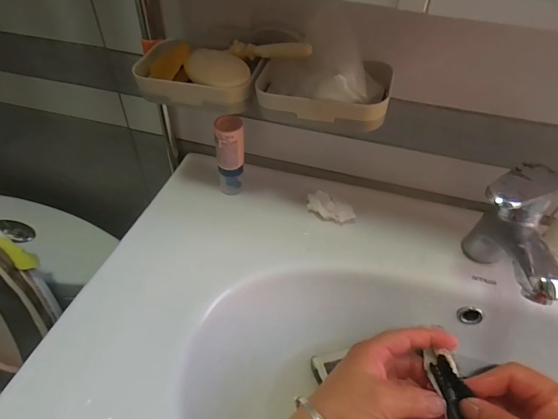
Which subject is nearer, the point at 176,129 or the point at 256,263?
the point at 256,263

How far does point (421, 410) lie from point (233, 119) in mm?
340

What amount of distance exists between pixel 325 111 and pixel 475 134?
0.201m

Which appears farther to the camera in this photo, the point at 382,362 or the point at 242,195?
the point at 242,195

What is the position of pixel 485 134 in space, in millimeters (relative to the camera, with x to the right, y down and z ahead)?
(238, -86, 417)

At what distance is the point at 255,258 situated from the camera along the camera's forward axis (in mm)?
448

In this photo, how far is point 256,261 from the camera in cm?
44.5

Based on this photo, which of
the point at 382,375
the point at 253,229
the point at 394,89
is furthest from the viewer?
the point at 253,229

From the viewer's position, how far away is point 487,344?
0.451m

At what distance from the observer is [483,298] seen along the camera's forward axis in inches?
16.62

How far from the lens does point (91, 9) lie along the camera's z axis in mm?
445

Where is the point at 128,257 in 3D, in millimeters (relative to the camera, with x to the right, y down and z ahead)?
(-174, 55, 418)

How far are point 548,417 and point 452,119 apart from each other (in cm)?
29.8

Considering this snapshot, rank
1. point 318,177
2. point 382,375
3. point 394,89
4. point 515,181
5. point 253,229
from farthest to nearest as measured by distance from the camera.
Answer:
point 318,177 → point 253,229 → point 394,89 → point 515,181 → point 382,375

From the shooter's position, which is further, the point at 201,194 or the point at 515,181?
the point at 201,194

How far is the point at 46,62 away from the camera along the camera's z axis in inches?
20.32

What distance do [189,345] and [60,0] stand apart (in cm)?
43.9

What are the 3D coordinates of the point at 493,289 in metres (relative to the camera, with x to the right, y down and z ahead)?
(0.247, 0.092, 0.417)

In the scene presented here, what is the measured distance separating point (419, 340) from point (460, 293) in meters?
0.165

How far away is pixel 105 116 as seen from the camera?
1.820ft

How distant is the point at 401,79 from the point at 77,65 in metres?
0.435

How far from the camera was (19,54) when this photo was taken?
0.517m

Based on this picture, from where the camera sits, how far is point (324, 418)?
0.854ft
